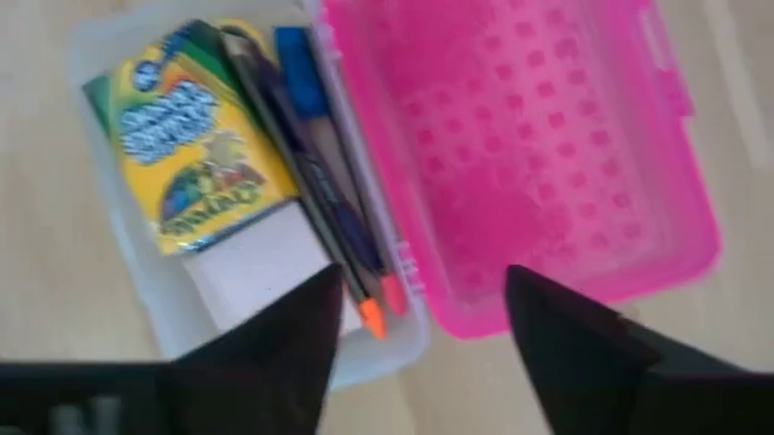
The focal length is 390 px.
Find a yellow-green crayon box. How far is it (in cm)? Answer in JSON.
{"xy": [197, 157], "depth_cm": 18.8}
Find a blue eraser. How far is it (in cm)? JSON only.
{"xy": [305, 86], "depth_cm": 21.8}
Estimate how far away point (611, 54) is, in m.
0.195
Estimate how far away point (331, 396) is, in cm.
23.1
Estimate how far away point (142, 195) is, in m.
0.191
